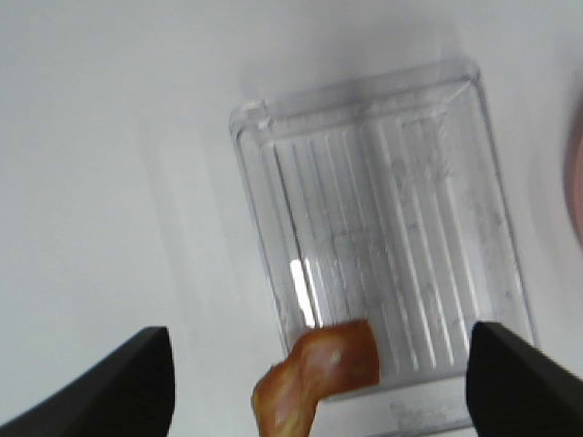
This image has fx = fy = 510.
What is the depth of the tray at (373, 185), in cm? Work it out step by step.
Actual span ≈ 22.3 cm
Opposite edges: (350, 82), (426, 433)
Apparent span = √((426 − 350)² + (433 − 82)²) = 359 px
Depth = focal length × actual span / apparent span = 510 × 22.3 / 359 = 31.7 cm
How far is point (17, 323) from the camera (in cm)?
32.0
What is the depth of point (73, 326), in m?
0.320
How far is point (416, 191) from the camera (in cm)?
31.4
